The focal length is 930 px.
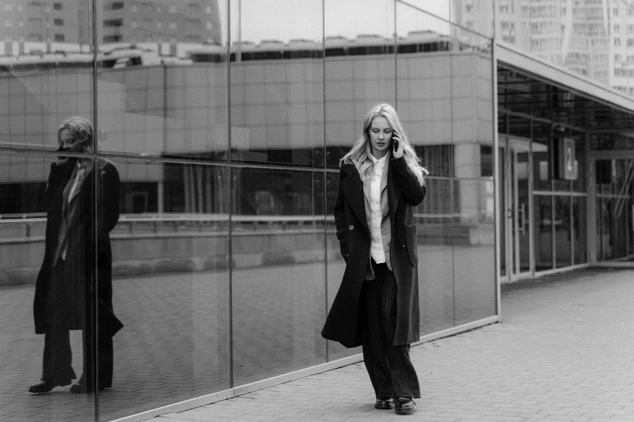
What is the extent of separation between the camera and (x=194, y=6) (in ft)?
20.3

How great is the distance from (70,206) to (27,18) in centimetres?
105

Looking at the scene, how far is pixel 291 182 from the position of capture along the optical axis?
7.17m

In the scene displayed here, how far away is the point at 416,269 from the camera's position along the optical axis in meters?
5.91

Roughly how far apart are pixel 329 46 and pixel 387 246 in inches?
96.7

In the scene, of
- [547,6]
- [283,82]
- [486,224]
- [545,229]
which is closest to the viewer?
[283,82]

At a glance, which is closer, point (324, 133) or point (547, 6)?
point (324, 133)

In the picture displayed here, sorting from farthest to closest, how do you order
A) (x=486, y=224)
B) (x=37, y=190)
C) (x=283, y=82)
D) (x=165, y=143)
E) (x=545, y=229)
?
(x=545, y=229) → (x=486, y=224) → (x=283, y=82) → (x=165, y=143) → (x=37, y=190)

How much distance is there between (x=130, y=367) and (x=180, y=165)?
1.34m

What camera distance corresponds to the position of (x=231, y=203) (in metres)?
6.53

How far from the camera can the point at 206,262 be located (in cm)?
627

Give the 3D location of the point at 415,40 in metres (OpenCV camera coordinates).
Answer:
(0.97, -1.67, 9.08)

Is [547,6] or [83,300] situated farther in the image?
[547,6]

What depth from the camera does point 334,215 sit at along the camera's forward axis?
5.93 metres

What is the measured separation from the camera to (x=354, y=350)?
797cm

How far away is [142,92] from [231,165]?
101 cm

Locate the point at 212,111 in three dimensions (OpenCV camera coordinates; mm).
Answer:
(-711, -683, 6328)

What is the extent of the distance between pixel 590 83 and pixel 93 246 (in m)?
10.8

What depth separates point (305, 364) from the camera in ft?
23.9

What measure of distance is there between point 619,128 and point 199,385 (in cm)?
1638

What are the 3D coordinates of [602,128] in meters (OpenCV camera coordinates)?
(6.34, -1.83, 20.55)

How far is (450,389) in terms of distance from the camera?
6.62m
